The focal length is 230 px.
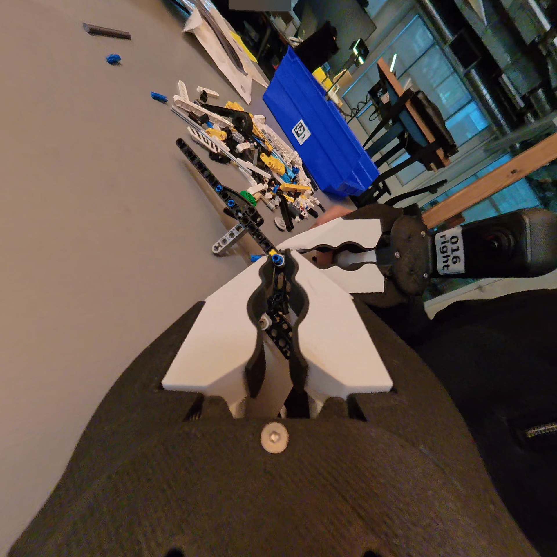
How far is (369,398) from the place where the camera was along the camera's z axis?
62mm

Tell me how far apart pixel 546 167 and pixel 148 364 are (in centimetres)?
613.8

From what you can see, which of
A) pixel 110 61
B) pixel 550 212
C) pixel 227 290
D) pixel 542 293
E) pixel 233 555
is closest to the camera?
pixel 233 555

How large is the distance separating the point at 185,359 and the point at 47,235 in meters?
0.11

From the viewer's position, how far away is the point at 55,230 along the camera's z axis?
119 mm

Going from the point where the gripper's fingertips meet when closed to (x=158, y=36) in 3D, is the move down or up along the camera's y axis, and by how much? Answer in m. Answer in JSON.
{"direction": "up", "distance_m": 0.307}

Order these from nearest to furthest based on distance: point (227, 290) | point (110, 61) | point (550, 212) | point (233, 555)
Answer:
point (233, 555) → point (227, 290) → point (550, 212) → point (110, 61)

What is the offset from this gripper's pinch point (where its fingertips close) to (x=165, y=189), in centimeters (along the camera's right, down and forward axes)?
(-9.0, -5.7, 3.4)

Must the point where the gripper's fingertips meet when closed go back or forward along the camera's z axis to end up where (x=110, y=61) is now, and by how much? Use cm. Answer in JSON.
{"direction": "forward", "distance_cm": 5.8}

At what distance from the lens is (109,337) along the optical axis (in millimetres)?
113

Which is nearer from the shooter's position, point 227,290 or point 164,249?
point 227,290

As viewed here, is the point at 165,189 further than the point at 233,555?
Yes

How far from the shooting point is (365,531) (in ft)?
0.13

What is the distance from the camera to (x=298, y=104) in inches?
19.38

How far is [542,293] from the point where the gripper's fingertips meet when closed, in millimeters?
330

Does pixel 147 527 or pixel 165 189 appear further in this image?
pixel 165 189

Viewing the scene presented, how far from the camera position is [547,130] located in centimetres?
312.5

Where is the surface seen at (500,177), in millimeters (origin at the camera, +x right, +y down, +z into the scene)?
(2087, -949, 2199)

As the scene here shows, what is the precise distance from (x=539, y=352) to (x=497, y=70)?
636.5 centimetres

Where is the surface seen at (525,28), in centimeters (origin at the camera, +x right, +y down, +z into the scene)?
(319.7, -323.4, 302.0)

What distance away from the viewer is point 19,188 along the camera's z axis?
0.381 feet

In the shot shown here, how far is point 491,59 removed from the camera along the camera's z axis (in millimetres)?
4010

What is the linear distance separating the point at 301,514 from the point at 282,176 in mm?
356

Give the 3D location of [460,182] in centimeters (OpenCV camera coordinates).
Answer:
(386.5, -203.2, 495.3)

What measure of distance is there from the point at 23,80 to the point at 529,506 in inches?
16.27

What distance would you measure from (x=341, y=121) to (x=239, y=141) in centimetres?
46.5

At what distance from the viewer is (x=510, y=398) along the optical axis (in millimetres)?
194
